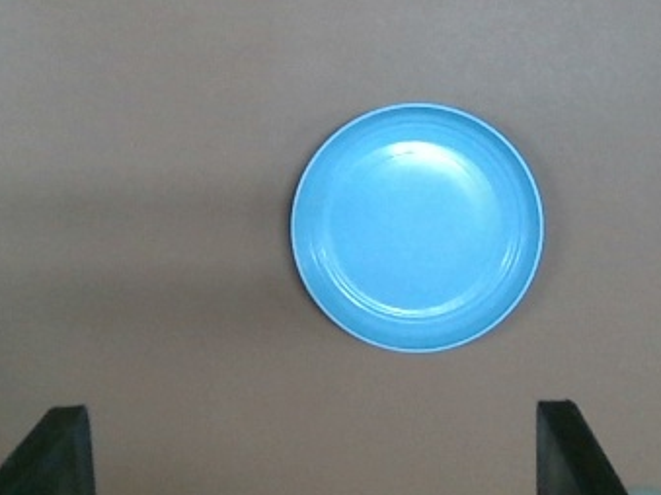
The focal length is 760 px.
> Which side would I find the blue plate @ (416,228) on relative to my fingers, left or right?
right
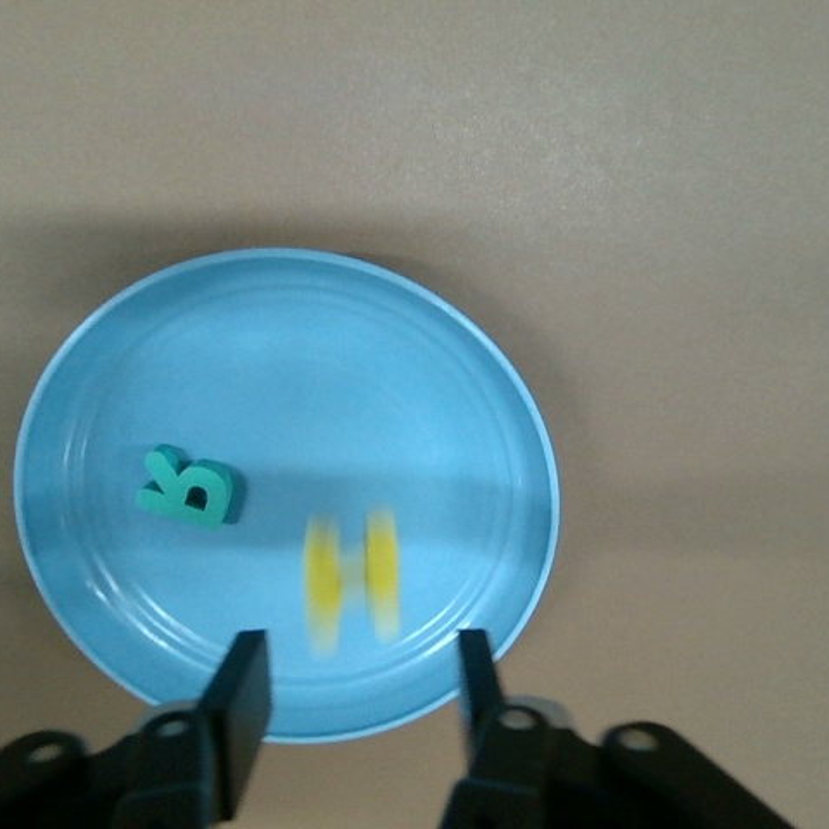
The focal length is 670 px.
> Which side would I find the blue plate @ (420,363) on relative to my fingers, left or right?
right
